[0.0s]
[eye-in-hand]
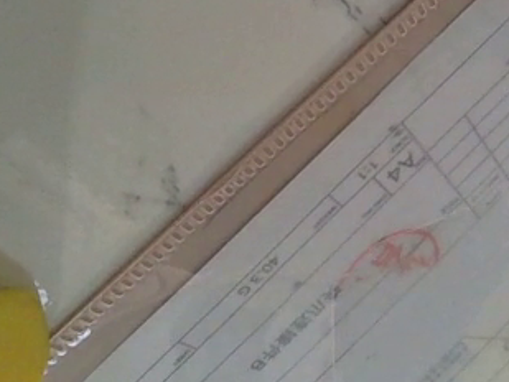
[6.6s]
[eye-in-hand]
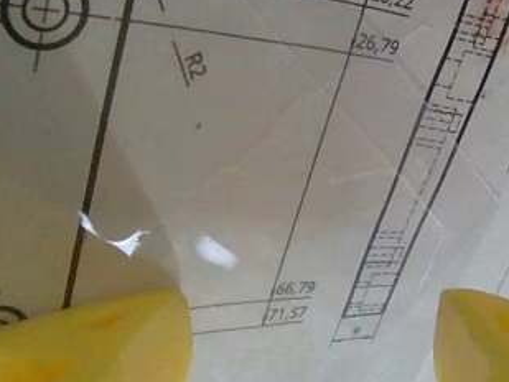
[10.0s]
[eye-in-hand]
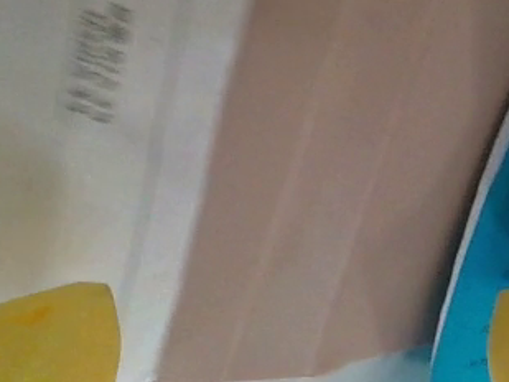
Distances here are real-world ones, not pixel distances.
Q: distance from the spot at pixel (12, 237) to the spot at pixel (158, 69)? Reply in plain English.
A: Somewhere around 0.034 m.
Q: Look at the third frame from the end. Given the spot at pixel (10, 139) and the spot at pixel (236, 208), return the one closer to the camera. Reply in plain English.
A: It's the spot at pixel (10, 139).
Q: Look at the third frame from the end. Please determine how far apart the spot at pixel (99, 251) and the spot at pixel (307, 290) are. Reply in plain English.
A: Best guess: 0.041 m.
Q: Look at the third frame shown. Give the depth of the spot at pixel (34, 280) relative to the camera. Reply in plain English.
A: Roughly 0.109 m.
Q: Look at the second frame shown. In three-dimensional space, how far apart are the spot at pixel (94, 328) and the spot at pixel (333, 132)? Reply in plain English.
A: ~0.040 m
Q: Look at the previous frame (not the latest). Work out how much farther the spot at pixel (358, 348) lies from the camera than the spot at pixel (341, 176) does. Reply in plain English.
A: About 0.025 m further away.
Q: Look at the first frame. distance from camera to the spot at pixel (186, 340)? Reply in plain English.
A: The depth is 0.112 m.
